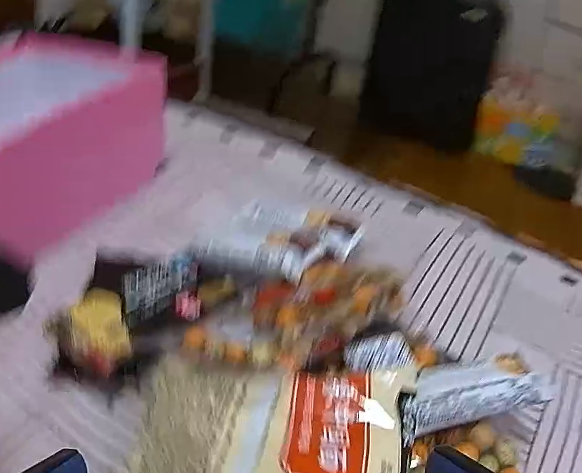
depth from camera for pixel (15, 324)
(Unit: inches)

13.2

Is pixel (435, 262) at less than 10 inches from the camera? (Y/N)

N

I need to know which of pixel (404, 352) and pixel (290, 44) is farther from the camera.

pixel (290, 44)

